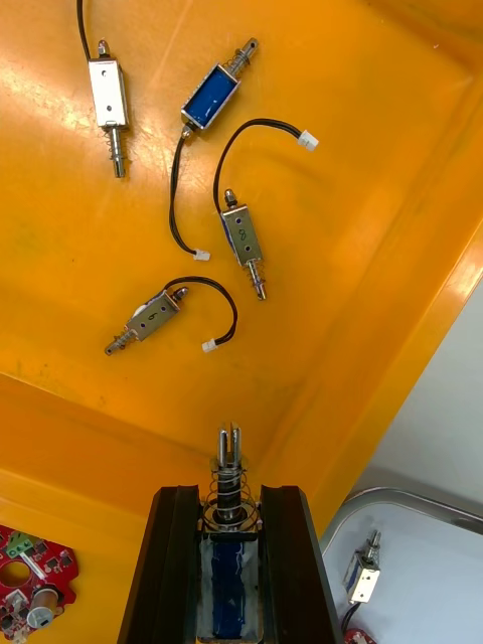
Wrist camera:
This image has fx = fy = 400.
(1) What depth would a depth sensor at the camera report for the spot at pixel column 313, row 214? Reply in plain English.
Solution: The spot at pixel column 313, row 214 is at a depth of 22.4 cm.
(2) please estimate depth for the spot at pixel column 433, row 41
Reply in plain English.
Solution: The camera's distance to the spot at pixel column 433, row 41 comes out to 20.3 cm.
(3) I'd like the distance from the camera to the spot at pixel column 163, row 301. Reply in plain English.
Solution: From the viewpoint of this photo, the spot at pixel column 163, row 301 is 21.5 cm away.
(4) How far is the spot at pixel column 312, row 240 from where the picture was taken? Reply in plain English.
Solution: The camera's distance to the spot at pixel column 312, row 240 comes out to 22.7 cm.
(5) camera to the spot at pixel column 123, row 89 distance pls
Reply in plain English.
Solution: The spot at pixel column 123, row 89 lies at roughly 19.2 cm from the camera.
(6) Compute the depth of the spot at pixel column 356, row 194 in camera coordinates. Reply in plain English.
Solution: In this image, the depth of the spot at pixel column 356, row 194 is roughly 22.2 cm.
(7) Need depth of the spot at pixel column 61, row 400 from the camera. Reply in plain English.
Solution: From the lens, the spot at pixel column 61, row 400 is about 24.0 cm away.
